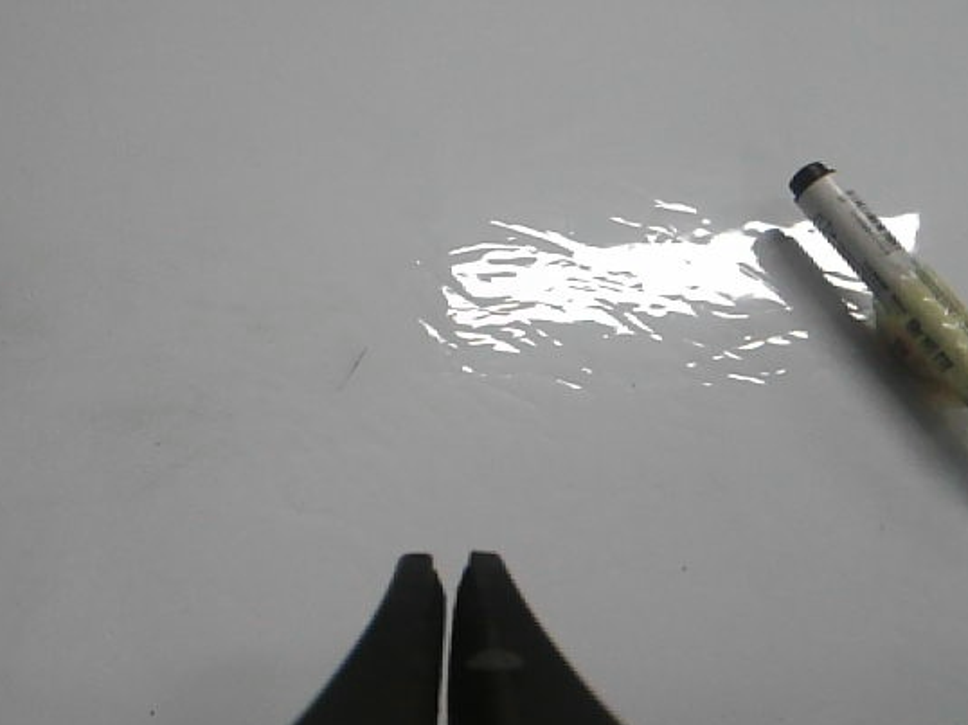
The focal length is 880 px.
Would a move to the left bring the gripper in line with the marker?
No.

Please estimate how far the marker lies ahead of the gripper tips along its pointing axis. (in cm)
The marker: 15.9 cm.

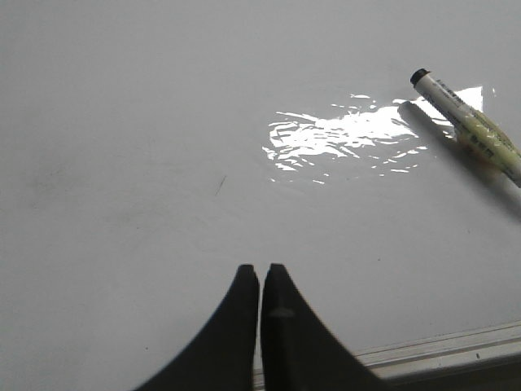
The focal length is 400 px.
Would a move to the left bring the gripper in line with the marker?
No.

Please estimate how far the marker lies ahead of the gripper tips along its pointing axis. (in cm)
The marker: 16.5 cm.

